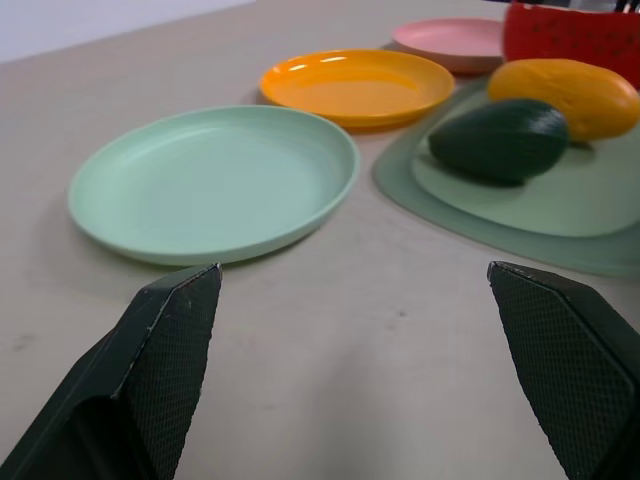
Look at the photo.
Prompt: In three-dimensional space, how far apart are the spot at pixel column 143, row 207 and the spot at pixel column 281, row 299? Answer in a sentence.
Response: The 3D distance between the spot at pixel column 143, row 207 and the spot at pixel column 281, row 299 comes to 12.7cm.

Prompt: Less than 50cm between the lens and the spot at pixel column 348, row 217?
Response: yes

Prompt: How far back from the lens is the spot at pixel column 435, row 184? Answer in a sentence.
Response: The camera is separated from the spot at pixel column 435, row 184 by 27.3cm.

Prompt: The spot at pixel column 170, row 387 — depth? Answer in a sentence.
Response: The depth at the spot at pixel column 170, row 387 is 7.0cm.

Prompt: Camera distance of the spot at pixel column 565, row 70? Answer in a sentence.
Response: From the lens, the spot at pixel column 565, row 70 is about 29.2cm away.

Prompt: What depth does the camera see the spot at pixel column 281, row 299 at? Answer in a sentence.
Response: The spot at pixel column 281, row 299 has a depth from the camera of 20.3cm.

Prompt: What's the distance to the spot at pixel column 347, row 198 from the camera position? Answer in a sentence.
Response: The spot at pixel column 347, row 198 sits 26.8cm from the camera.

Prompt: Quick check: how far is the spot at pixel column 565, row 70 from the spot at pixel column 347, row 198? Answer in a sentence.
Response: distance from the spot at pixel column 565, row 70 to the spot at pixel column 347, row 198 is roughly 19.6cm

